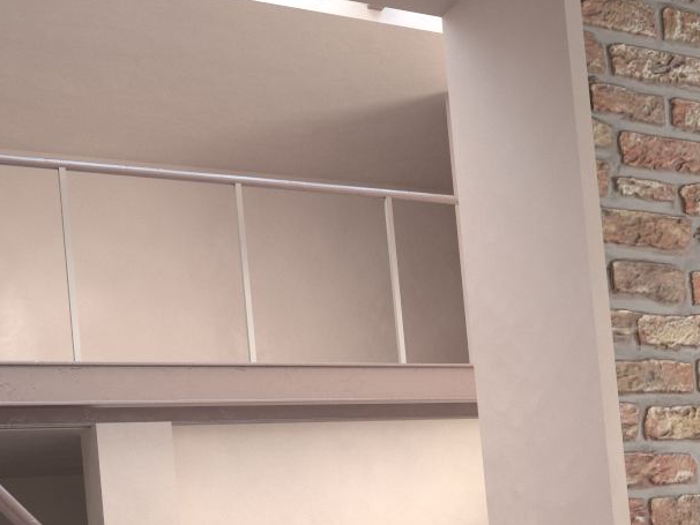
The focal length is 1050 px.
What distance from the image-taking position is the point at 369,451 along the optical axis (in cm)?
633

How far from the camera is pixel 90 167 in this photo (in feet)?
17.7

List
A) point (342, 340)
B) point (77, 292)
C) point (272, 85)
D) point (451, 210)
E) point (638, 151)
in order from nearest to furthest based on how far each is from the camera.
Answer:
point (638, 151) < point (272, 85) < point (77, 292) < point (342, 340) < point (451, 210)

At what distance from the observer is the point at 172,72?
6.97 meters

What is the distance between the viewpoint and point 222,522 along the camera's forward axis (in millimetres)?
5830

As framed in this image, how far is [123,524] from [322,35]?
309 centimetres

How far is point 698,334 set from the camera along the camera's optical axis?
182 centimetres

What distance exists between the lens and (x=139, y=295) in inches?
313

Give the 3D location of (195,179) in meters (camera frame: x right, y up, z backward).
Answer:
(-0.77, 0.39, -5.60)

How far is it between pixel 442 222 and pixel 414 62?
2.36 metres

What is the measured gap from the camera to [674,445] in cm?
174

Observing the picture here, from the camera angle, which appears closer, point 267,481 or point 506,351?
point 506,351

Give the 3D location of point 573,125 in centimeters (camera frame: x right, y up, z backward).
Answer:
(37, 22, -182)

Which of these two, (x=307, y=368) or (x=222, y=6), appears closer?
(x=307, y=368)

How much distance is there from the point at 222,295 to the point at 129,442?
2725 millimetres

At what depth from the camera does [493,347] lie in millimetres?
1998

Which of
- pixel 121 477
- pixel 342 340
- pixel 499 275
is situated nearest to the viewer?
pixel 499 275

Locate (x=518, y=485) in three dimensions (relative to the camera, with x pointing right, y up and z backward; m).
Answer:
(0.31, -0.40, -1.89)

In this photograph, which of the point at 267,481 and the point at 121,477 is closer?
the point at 121,477

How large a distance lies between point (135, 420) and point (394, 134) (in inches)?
129

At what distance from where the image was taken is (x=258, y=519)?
5917 millimetres

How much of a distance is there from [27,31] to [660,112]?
5.14m

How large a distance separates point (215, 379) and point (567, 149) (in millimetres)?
3724
